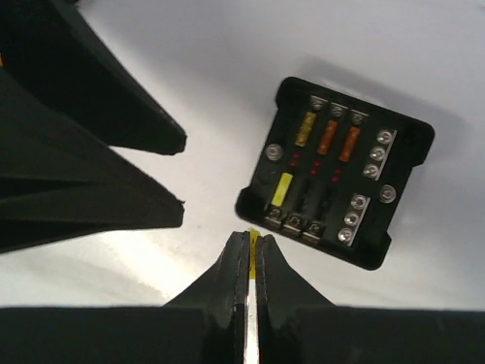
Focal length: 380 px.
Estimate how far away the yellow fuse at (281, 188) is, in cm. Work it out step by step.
Actual span: about 2.0 cm
Endpoints: (275, 206), (288, 172)
Span in the image = sqrt((288 - 275)^2 + (206 - 172)^2) = 36 px
Depth = focal length * actual span / span in the image = 380 * 2.0 / 36 = 21.1 cm
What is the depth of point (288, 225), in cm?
21.6
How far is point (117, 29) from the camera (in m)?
0.257
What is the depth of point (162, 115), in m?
0.174
